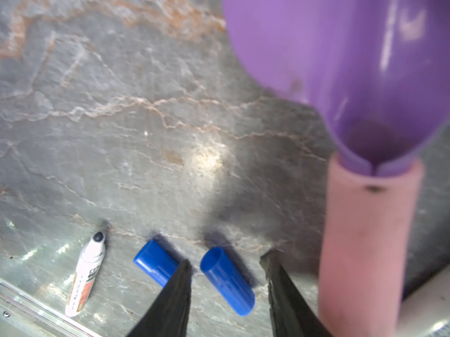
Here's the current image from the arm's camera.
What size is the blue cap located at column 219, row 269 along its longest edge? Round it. 4 cm.
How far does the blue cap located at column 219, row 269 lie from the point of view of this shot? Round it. 9 cm or so.
